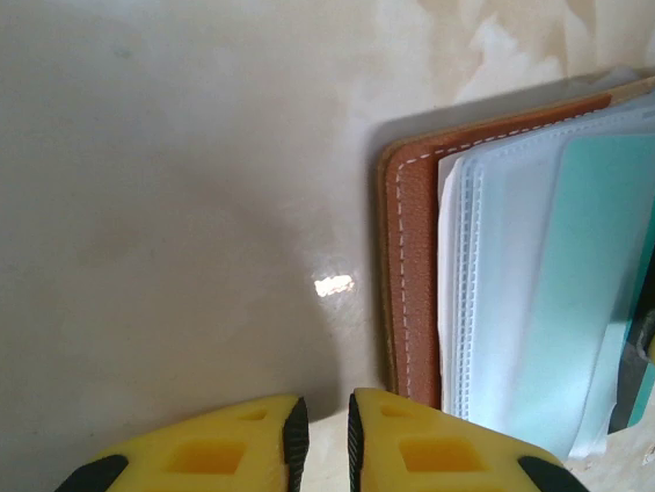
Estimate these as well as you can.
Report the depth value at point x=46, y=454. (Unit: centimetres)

6.8 cm from the camera.

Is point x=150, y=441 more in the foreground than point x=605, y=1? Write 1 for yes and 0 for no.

1

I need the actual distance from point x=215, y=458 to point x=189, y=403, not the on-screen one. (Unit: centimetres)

Estimated: 1.1 cm.

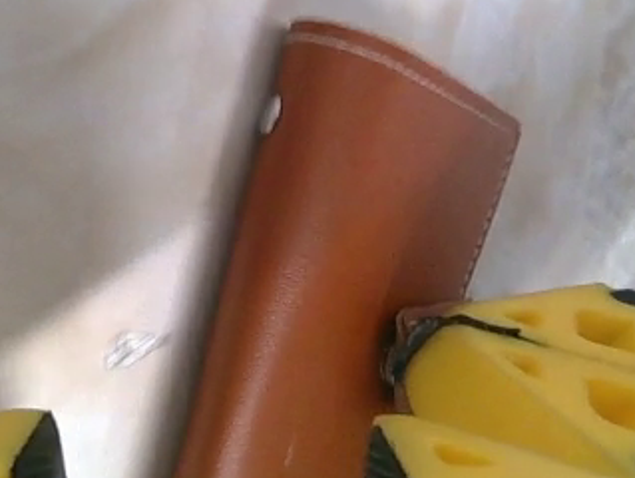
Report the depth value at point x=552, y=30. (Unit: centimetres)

22.4 cm from the camera.

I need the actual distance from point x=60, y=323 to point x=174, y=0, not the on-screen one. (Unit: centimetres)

Estimated: 4.7 cm.

